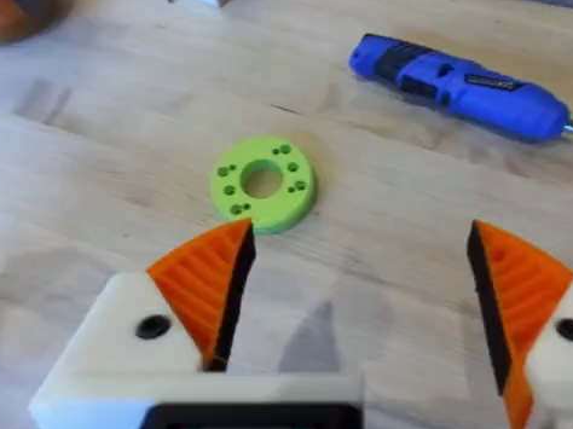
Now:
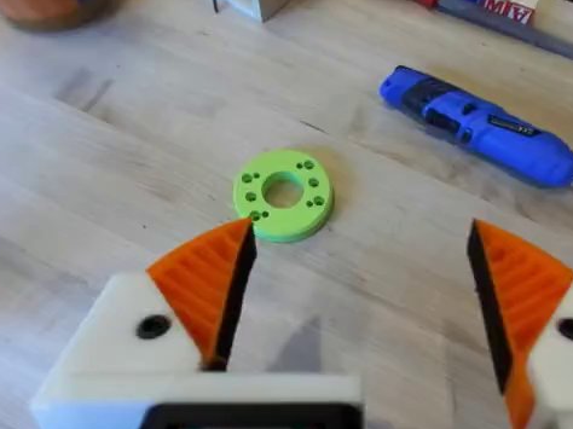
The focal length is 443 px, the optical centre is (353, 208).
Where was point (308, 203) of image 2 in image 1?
[290, 189]
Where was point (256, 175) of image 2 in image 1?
[232, 167]
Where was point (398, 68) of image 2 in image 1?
[366, 36]
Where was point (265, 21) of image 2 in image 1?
[222, 5]
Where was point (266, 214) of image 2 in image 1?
[248, 206]
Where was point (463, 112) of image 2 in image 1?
[438, 75]
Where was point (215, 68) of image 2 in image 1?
[177, 61]
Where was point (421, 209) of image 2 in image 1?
[408, 181]
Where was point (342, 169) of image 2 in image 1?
[322, 150]
